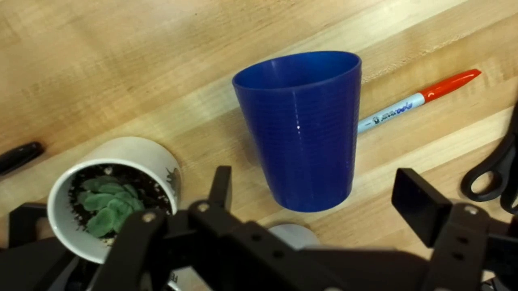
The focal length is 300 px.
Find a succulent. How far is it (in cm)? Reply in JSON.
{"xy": [107, 202], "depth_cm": 20.5}
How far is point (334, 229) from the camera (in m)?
0.29
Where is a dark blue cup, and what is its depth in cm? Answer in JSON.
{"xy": [303, 141], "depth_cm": 17.3}
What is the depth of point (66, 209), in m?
0.20
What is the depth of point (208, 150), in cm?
25.0
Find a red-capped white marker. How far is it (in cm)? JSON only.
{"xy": [404, 106], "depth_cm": 24.5}
